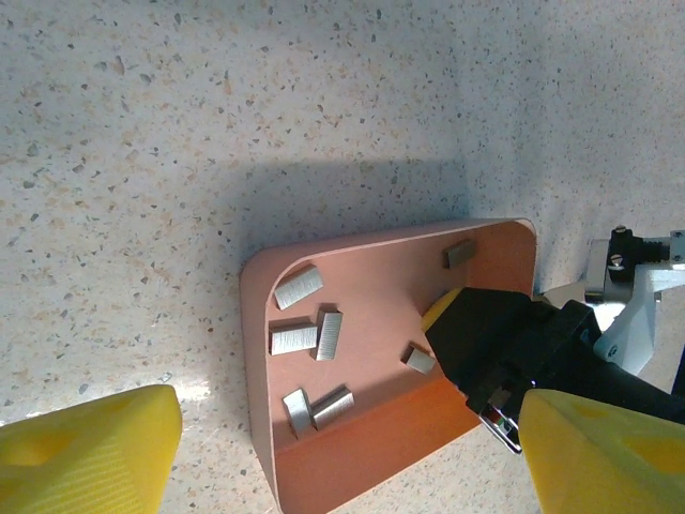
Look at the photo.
(1) how far ahead along the gripper direction is the strip seen at (x=305, y=283)
Solution: Around 11.4 cm
(2) What is the depth gap between the gripper fingertips and the pink tray seen at (x=383, y=277), along the approach direction only?
Solution: Around 14.4 cm
(3) Determine whether the pink tray seen at (x=383, y=277) is positioned to the right of the gripper in the frame. Write 1 for yes and 0 for no.
Solution: 1
(4) Looking at the image, how far left or right of the fingertips is the strip seen at (x=305, y=283)?
Solution: 2.2 cm left
